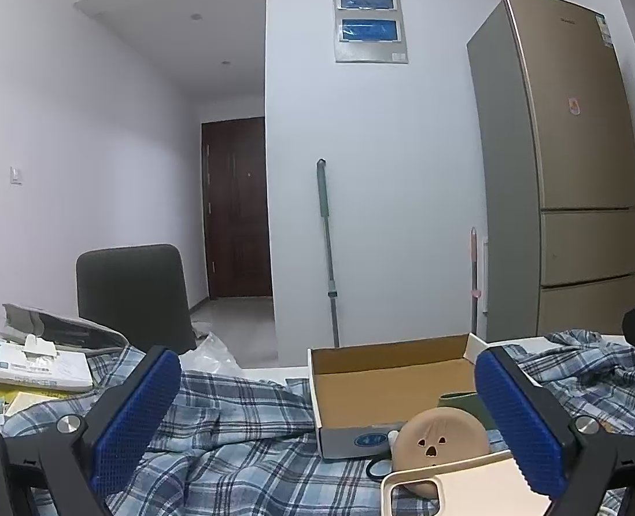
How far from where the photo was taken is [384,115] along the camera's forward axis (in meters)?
1.402

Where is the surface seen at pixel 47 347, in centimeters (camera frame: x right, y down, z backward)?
(-36.9, 12.5, -37.0)

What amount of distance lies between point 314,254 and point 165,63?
8.216ft

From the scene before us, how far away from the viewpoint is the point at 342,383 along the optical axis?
1.454 feet

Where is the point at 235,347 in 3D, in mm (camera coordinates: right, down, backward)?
(-635, 693, -2633)

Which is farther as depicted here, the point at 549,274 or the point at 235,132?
the point at 235,132

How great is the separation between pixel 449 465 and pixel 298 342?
1.309 metres

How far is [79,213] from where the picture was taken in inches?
70.50

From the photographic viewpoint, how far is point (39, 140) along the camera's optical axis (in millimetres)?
1364

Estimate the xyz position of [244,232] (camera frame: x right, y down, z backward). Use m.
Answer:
(-0.839, -0.285, -4.018)

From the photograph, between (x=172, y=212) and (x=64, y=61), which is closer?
(x=64, y=61)

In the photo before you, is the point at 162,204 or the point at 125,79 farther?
the point at 162,204

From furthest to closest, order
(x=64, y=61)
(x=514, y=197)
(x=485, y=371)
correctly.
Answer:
(x=64, y=61) → (x=514, y=197) → (x=485, y=371)

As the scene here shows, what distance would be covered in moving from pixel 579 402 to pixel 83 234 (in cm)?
234.1

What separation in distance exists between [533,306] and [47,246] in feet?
7.335

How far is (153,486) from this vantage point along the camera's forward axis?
0.216 meters

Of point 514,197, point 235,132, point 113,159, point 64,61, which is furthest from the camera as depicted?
point 235,132

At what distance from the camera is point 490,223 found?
1388 mm

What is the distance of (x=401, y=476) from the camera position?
0.767 feet

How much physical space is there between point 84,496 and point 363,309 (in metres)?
1.471

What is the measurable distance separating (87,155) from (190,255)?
1.927m

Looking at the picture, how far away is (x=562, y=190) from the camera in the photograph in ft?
3.053

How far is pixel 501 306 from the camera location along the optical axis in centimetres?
132.2
